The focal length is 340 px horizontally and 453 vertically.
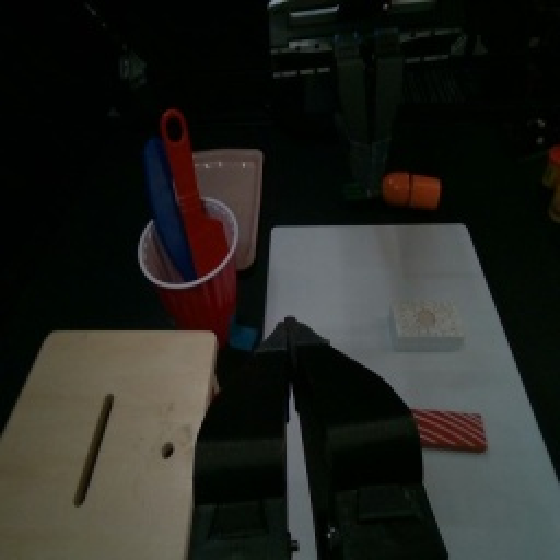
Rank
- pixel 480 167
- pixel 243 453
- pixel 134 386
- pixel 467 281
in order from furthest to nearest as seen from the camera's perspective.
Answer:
pixel 480 167 → pixel 467 281 → pixel 134 386 → pixel 243 453

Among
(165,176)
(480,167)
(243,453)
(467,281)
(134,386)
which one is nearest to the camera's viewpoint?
(243,453)

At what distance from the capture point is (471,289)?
42.0 cm

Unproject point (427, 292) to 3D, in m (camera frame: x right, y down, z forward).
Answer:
(0.182, 0.009, 0.425)

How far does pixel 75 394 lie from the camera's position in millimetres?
251

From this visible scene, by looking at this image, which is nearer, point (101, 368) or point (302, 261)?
point (101, 368)

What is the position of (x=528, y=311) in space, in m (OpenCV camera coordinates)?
(0.292, 0.026, 0.402)

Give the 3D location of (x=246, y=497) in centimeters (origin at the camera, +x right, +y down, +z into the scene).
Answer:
(-0.7, 3.3, 7.0)

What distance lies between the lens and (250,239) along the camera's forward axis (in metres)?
0.49

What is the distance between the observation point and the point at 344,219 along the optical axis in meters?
0.51

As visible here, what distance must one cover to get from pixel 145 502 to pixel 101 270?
34.4 cm

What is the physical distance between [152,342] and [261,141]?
1.413ft

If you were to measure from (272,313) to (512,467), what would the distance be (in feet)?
0.88

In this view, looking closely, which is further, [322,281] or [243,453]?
[322,281]

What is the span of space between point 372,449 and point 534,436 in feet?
1.14

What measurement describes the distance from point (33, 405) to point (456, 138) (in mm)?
645

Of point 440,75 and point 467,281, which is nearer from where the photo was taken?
point 467,281

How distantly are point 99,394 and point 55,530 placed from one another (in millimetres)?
68

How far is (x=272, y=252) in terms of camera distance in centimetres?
47.8

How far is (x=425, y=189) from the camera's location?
1.598ft

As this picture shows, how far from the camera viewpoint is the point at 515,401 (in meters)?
0.34

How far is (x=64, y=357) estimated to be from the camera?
0.27 meters

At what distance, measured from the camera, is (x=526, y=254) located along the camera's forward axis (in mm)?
447
